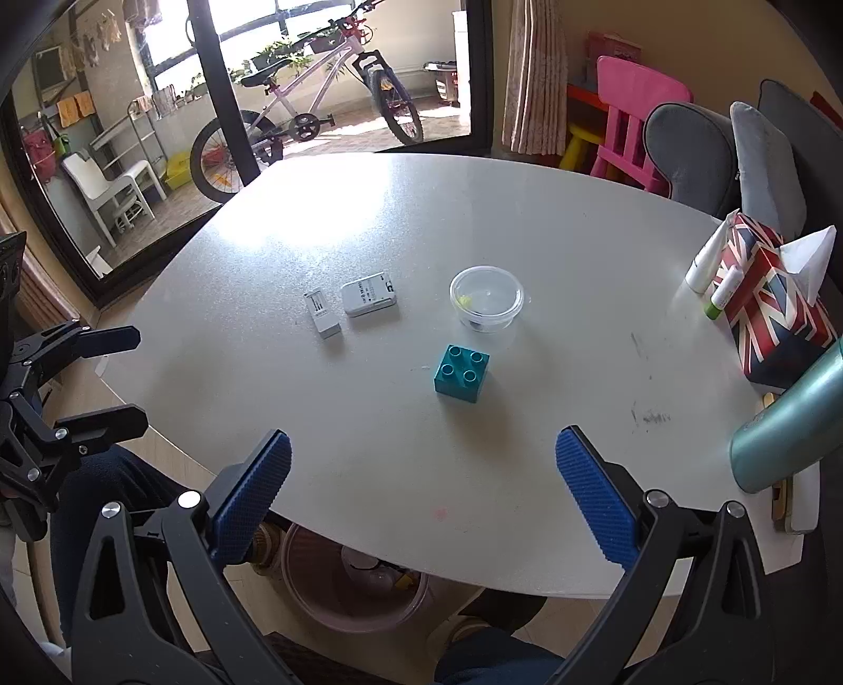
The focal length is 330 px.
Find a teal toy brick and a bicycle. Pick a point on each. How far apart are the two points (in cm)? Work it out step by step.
Teal toy brick: pixel (461, 374), depth ≈ 22.1 cm
Bicycle: pixel (215, 174), depth ≈ 126.0 cm
Offset across the image ≈ 140.4 cm
Depth offset = 126.0 − 22.1 = 103.9 cm
Total distance = √(offset across the image² + depth offset²) = √(140.4² + 103.9²) = 174.7 cm
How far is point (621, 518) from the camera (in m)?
0.062
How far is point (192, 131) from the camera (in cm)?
179.1
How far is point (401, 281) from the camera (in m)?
0.305
